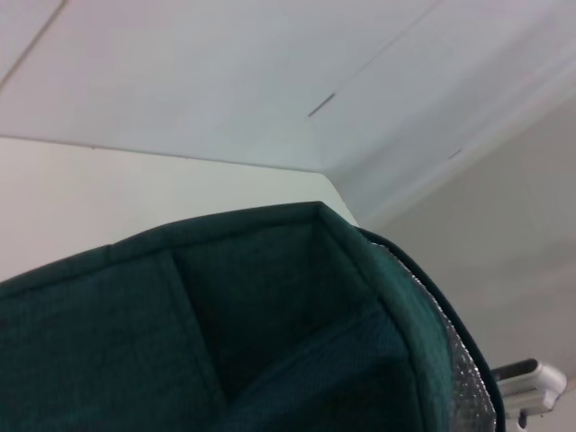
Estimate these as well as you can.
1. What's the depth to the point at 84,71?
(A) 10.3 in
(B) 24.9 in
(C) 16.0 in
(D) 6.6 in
C
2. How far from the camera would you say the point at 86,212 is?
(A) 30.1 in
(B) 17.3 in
B
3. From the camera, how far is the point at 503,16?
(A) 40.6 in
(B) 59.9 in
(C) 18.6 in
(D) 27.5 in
D
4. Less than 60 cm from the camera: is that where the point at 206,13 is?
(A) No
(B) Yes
B
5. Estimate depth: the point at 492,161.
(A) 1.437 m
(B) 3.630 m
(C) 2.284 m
A
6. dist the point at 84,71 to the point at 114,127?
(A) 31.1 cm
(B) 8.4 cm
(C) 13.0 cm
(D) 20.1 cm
B
